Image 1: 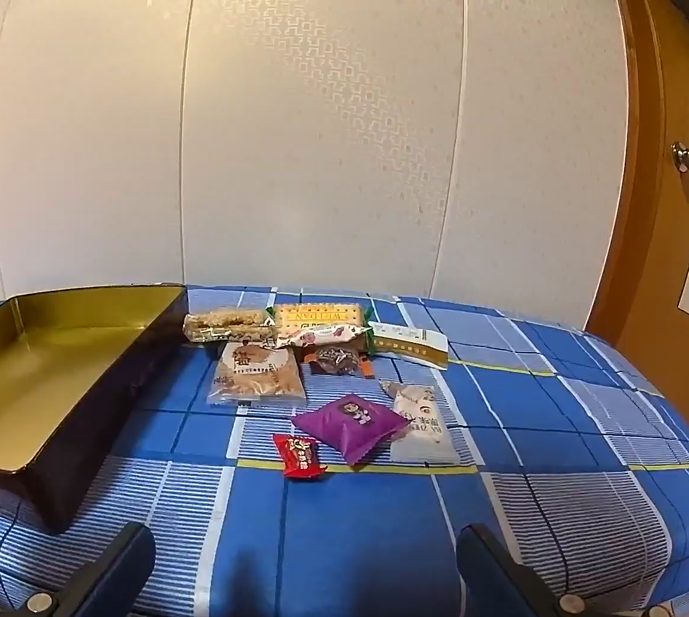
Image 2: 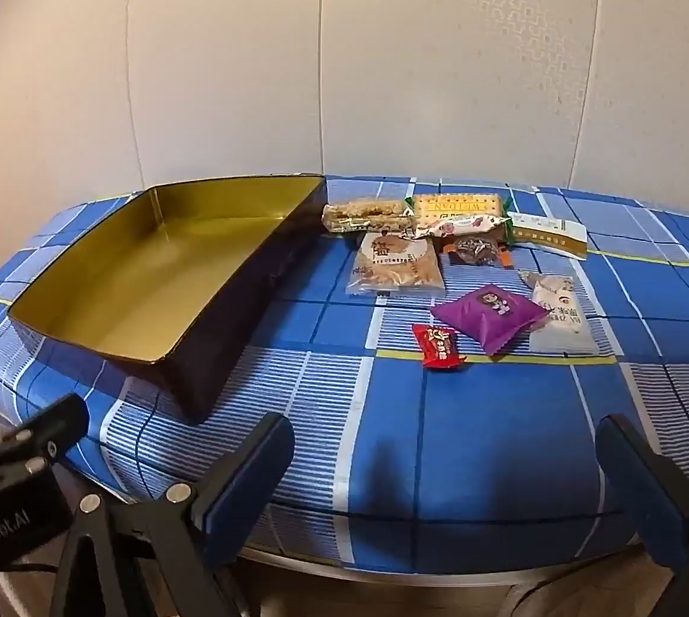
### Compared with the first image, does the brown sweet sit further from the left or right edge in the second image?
left

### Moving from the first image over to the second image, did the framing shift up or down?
down

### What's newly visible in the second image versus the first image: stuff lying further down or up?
down

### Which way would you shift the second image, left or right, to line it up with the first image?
left

